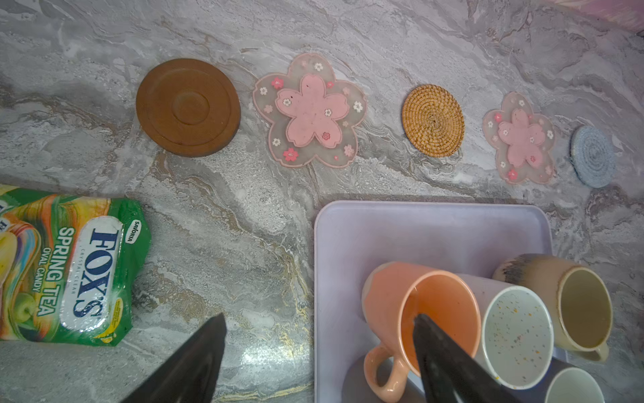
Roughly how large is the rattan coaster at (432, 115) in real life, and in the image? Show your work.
Real size: about 10.7 cm
Opposite edges: (433, 85), (433, 156)
Size in the image = 156 - 85 = 71 px
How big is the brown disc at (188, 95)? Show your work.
Real size: about 11.0 cm
Opposite edges: (188, 58), (188, 156)
Size in the image = 156 - 58 = 98 px
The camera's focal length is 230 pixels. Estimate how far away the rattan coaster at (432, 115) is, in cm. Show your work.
Distance from the camera = focal length * real size / size in the image = 230 * 10.7 / 71 = 34.7 cm
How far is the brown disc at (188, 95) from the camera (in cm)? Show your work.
Distance from the camera = focal length * real size / size in the image = 230 * 11.0 / 98 = 25.8 cm
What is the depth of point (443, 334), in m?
0.079
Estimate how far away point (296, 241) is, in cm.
28.0
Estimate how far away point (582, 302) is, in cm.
27.2
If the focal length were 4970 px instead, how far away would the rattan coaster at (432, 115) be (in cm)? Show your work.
Distance from the camera = focal length * real size / size in the image = 4970 * 10.7 / 71 = 749.0 cm
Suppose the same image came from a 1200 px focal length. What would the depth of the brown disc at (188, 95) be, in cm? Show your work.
Distance from the camera = focal length * real size / size in the image = 1200 * 11.0 / 98 = 134.7 cm
